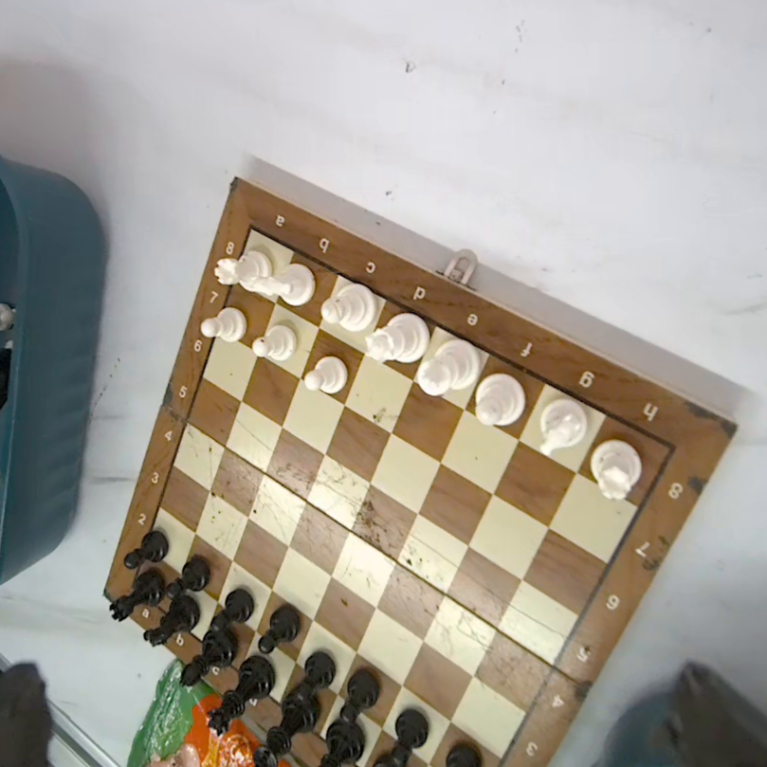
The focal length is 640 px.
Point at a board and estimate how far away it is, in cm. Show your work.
Pixel: (455, 560)
Opposite edges: (156, 420), (607, 660)
Size in pixels = sqrt((607 - 156)^2 + (660 - 420)^2) = 511 px
True size: about 23.9 cm
Depth = focal length * true size / size in pixels = 640 * 23.9 / 511 = 29.9 cm
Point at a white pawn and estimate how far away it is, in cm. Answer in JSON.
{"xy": [228, 327], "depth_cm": 31.1}
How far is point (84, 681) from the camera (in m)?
0.41
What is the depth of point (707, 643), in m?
0.26
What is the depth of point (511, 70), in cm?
27.0
